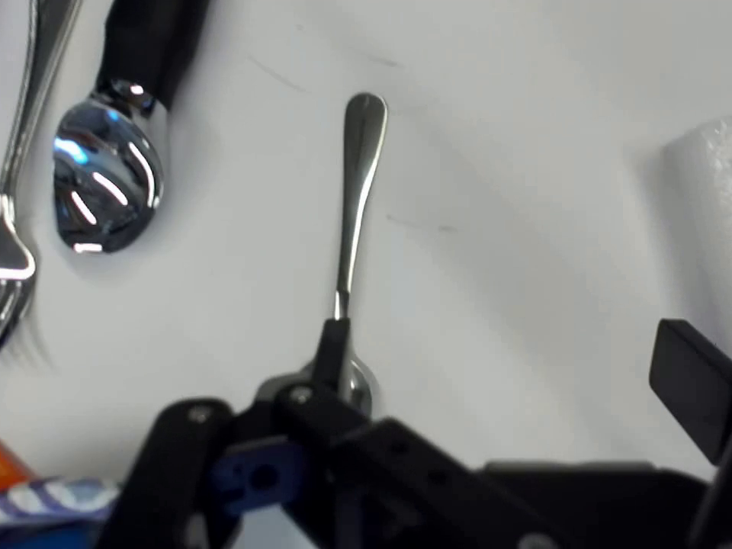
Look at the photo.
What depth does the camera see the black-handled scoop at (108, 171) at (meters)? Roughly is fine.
0.23 metres.
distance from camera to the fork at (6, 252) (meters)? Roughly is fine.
0.25 metres.
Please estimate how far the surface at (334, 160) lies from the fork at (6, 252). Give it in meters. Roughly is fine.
0.15 metres.
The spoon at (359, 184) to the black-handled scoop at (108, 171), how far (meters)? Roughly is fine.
0.10 metres.
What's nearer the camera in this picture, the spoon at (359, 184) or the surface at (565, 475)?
The surface at (565, 475).
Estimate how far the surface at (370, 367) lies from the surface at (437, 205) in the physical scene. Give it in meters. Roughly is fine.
0.08 metres.
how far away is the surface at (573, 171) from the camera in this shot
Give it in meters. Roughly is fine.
0.26 metres.
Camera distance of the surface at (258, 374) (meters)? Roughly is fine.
0.25 metres.
